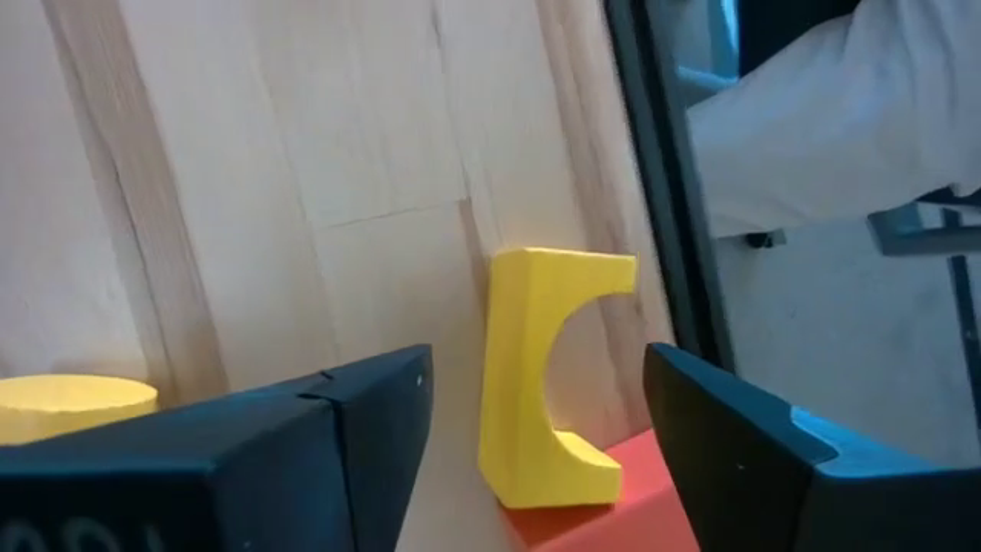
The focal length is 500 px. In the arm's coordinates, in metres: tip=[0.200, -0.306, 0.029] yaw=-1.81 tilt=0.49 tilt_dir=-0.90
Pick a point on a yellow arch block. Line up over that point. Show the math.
Yellow arch block: at (529, 370)
Going straight down, the gripper lands at: (531, 363)
Gap right in the image: about -0.001 m
Gap up in the image: about -0.001 m
Image right, in the arm's axes = (cos(yaw), sin(yaw)) = (cos(-1.81), sin(-1.81)) = (-0.237, -0.972)
Image up, in the arm's axes = (-sin(yaw), cos(yaw)) = (0.972, -0.237)
Move = gap right * image right + gap up * image up = -0.001 * (-0.237, -0.972) + (-0.001) * (0.972, -0.237) = (-0.001, 0.001) m
New position = tip + move = (0.200, -0.306) + (-0.001, 0.001) = (0.199, -0.305) m
Length of the move = sqrt((-0.001)^2 + 0.001^2) = 0.001 m
Lined up before the move (within 0.02 m)? 0.001 < 0.02, so yes
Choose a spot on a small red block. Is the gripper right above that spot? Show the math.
Small red block: at (629, 477)
Going straight down, the gripper lands at: (531, 363)
Gap right in the image: about 0.032 m
Gap up in the image: about -0.032 m
Image right, in the arm's axes = (cos(yaw), sin(yaw)) = (cos(-1.81), sin(-1.81)) = (-0.237, -0.972)
Image up, in the arm's axes = (-sin(yaw), cos(yaw)) = (0.972, -0.237)
Move = gap right * image right + gap up * image up = 0.032 * (-0.237, -0.972) + (-0.032) * (0.972, -0.237) = (-0.039, -0.024) m
New position = tip + move = (0.200, -0.306) + (-0.039, -0.024) = (0.161, -0.330) m
Length of the move = sqrt((-0.039)^2 + (-0.024)^2) = 0.046 m
Lined up (within 0.02 m)? 0.046 >= 0.02, so no
